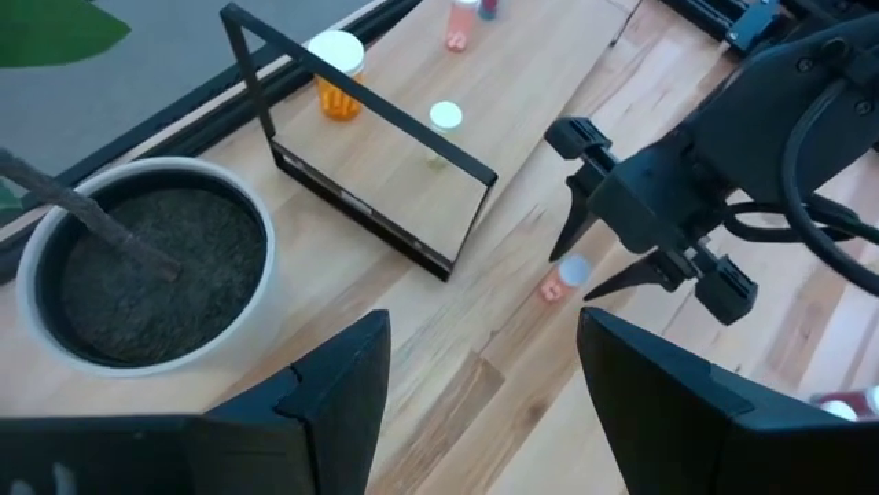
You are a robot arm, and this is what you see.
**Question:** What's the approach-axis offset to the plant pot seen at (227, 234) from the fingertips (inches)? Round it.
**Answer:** approximately 7 inches

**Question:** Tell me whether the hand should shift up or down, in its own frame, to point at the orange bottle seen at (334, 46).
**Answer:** up

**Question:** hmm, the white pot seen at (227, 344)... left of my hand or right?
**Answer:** left

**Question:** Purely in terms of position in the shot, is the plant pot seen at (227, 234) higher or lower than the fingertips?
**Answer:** higher

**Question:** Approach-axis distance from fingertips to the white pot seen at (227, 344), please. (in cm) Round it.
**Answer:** approximately 12 centimetres

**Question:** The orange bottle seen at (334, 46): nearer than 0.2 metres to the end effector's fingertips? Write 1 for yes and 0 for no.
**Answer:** 0

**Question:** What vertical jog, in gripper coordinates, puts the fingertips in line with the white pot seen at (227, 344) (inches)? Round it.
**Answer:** down 3 inches

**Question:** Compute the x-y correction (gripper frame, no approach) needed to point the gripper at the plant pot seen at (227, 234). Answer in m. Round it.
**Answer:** left 0.15 metres, down 0.03 metres

